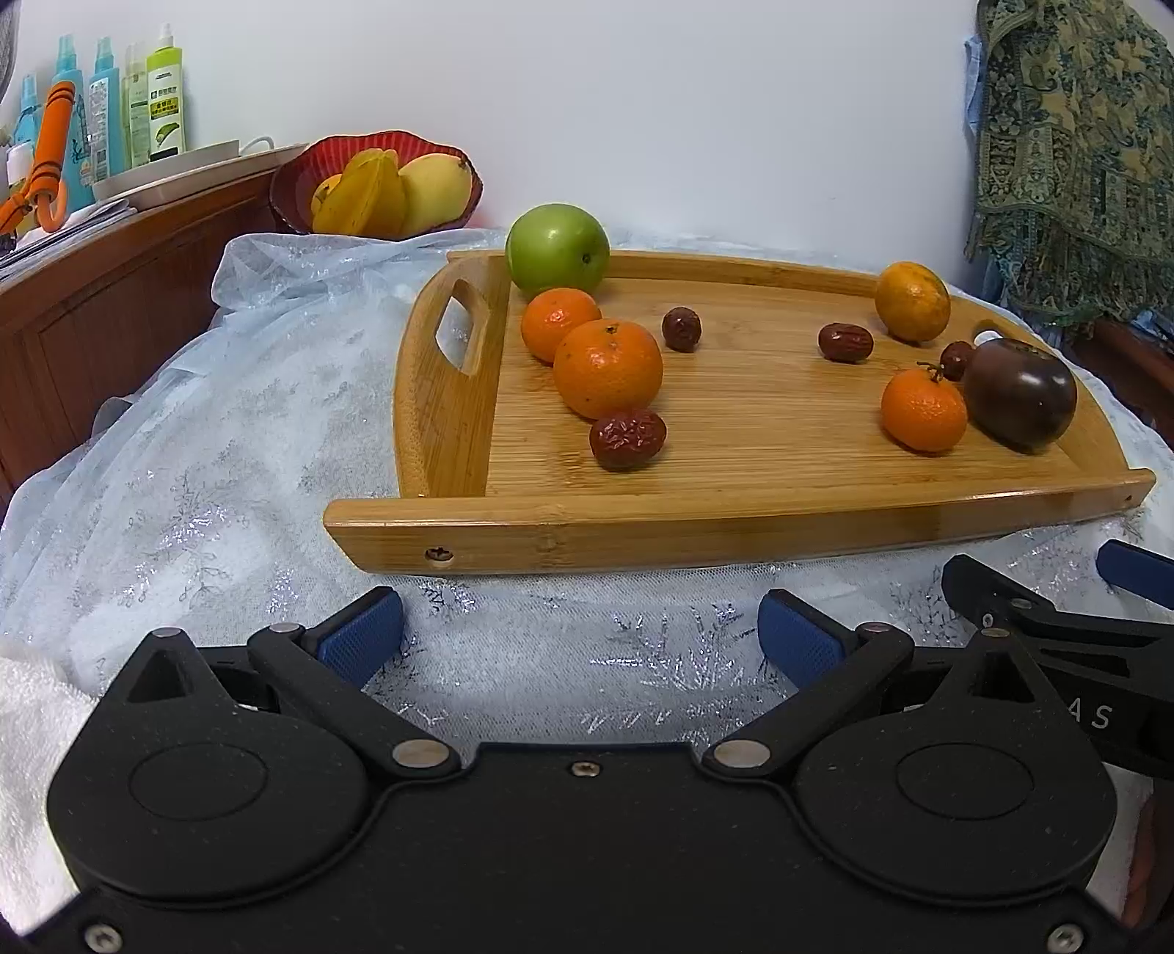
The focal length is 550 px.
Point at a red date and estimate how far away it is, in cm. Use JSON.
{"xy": [628, 439], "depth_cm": 18.0}
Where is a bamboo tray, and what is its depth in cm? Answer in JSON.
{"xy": [734, 514], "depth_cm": 14.8}
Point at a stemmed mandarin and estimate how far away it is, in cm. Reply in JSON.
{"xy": [923, 409], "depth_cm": 19.3}
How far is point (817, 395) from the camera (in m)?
0.240
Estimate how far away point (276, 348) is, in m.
0.289
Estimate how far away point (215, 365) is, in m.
0.280
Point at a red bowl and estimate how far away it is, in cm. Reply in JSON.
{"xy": [294, 188], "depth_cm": 45.2}
